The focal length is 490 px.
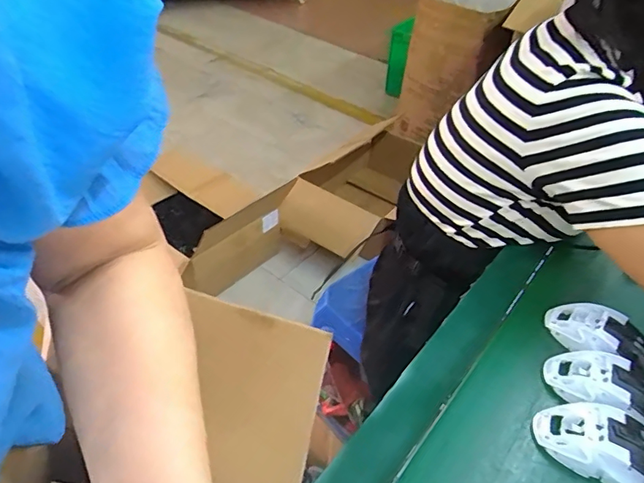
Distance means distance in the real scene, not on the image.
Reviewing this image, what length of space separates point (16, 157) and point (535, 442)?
485mm

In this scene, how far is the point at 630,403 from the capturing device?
46.8cm

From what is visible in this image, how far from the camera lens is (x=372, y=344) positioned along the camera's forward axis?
828 millimetres

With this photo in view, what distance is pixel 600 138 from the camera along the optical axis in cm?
51.0

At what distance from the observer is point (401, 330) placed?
751mm

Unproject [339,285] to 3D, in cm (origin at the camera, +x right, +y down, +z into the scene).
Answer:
(3.8, 9.5, 104.4)

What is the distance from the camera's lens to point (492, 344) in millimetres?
556

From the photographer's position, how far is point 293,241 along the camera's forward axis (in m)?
1.63

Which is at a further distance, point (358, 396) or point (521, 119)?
point (358, 396)

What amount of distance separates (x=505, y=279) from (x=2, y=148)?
59.4 cm

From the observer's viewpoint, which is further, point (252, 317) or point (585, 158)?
point (585, 158)

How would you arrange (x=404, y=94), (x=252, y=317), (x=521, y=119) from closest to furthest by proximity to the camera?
(x=252, y=317) → (x=521, y=119) → (x=404, y=94)

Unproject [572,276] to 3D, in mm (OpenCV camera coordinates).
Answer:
(335, 47, 642)

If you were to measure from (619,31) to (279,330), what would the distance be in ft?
1.77

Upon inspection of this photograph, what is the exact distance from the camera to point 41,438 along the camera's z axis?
41.0cm

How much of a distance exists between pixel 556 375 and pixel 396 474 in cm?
20.6

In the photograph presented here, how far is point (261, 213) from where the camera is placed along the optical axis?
1.48 metres

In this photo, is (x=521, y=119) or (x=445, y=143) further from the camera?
(x=445, y=143)

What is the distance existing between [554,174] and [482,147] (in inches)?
3.69

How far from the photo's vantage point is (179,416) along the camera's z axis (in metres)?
0.23

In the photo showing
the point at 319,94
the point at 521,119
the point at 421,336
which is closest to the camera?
the point at 521,119

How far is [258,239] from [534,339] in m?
1.12

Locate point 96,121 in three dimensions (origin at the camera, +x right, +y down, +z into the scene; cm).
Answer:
(-9.2, -4.9, 20.4)
